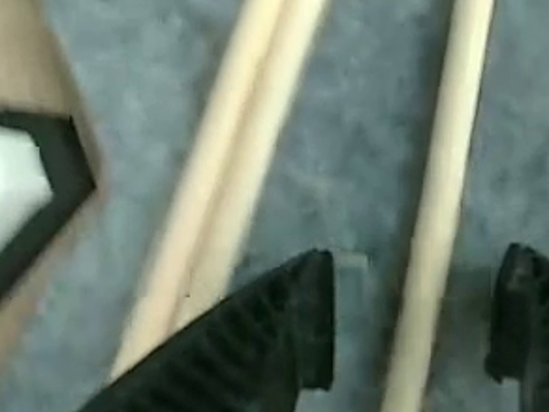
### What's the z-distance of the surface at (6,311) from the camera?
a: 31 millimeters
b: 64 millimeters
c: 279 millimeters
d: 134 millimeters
d

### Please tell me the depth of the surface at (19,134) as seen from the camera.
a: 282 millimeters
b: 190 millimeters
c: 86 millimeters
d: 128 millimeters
d

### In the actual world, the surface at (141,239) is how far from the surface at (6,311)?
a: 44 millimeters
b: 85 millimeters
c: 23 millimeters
c

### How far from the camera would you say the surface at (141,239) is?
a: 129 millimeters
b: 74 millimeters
a

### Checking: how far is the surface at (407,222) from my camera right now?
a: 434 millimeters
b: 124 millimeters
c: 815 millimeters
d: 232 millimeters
b

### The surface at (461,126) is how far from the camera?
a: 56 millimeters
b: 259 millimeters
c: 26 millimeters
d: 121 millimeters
d

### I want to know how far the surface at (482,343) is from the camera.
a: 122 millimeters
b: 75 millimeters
a

